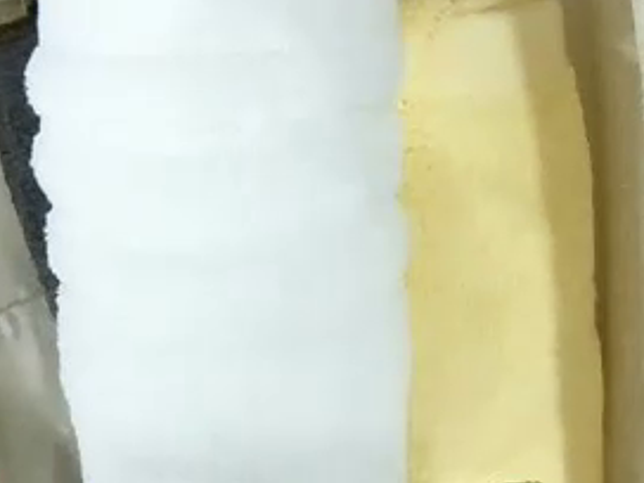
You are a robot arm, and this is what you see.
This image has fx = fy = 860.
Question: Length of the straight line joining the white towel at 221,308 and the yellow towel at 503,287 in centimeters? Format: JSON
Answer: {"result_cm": 9.3}

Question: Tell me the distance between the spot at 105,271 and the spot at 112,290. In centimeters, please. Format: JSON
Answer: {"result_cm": 0.4}

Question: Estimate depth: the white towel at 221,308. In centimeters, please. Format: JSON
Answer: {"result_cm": 15.1}

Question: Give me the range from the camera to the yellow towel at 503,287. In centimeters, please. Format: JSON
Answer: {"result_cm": 21.8}

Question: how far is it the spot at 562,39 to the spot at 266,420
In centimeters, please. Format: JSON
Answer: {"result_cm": 13.2}

